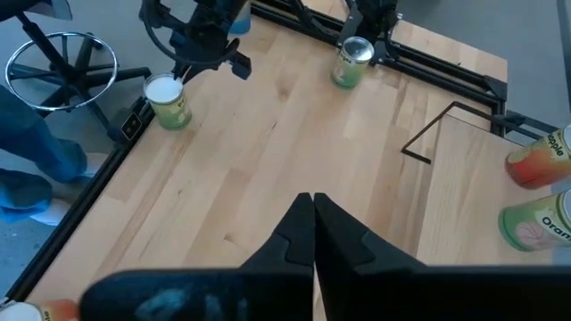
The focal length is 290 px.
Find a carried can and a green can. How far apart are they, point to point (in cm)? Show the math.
Carried can: pixel (538, 164), depth ~ 42.5 cm
Green can: pixel (533, 222), depth ~ 37.7 cm
Offset across the image ~ 9.0 cm
Depth offset = 42.5 - 37.7 = 4.8 cm
Total distance = sqrt(offset across the image**2 + depth offset**2) = sqrt(9.0**2 + 4.8**2) = 10.2 cm
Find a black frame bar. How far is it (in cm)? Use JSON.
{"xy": [502, 120], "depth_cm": 67.8}
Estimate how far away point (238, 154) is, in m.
0.58
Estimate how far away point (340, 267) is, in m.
0.07
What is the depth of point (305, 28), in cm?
73.4
